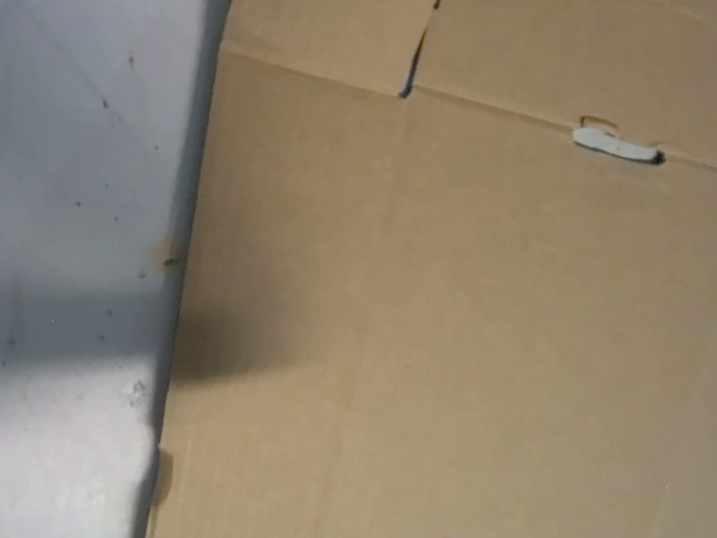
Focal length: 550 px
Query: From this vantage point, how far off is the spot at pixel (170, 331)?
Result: 11 centimeters
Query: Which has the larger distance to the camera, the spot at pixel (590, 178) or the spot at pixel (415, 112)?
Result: the spot at pixel (590, 178)
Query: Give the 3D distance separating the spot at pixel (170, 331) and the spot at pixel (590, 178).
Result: 12 centimeters
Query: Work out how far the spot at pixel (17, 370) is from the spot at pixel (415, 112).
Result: 10 centimeters
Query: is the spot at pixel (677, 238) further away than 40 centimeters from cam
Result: no
